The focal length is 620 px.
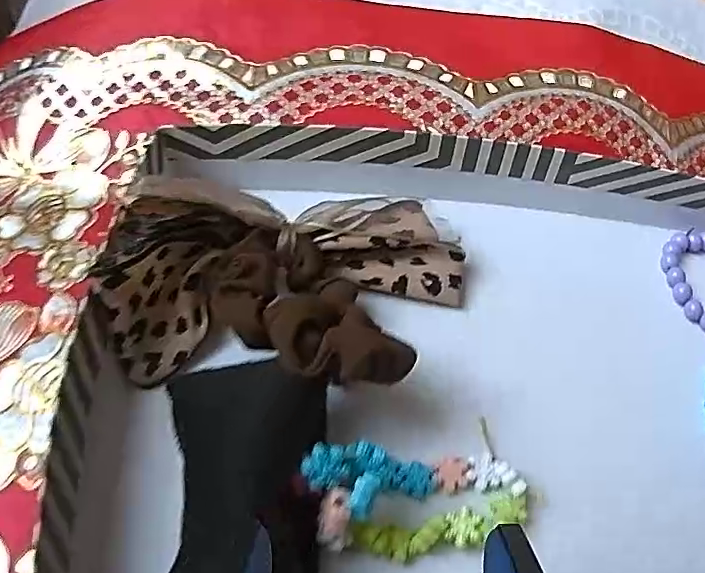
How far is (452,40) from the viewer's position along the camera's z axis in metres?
0.306

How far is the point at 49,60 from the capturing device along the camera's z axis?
0.296 meters

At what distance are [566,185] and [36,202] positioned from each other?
0.246m

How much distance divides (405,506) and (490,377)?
60mm

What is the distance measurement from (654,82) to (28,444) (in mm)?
345

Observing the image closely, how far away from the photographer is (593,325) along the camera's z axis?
0.789ft

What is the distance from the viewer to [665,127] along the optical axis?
293 mm

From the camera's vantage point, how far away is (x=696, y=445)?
209mm

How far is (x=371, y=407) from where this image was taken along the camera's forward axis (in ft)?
0.690

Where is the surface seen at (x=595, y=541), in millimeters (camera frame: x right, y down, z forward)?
(82, 83, 183)

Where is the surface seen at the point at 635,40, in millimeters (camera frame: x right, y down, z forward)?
(157, -147, 309)

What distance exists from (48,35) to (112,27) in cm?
4.5

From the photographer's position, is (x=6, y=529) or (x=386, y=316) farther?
(x=386, y=316)

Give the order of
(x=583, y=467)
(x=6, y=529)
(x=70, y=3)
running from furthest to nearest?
(x=70, y=3)
(x=583, y=467)
(x=6, y=529)

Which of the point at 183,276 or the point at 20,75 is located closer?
the point at 183,276

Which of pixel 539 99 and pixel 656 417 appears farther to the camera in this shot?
pixel 539 99

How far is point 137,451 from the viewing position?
7.61 inches

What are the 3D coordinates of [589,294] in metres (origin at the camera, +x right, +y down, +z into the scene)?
(0.101, 0.001, 0.250)

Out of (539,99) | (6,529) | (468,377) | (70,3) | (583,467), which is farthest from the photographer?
(70,3)

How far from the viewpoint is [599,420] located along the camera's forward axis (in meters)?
0.213

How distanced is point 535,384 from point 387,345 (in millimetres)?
76

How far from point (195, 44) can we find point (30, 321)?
162mm

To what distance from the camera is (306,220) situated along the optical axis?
0.229 metres
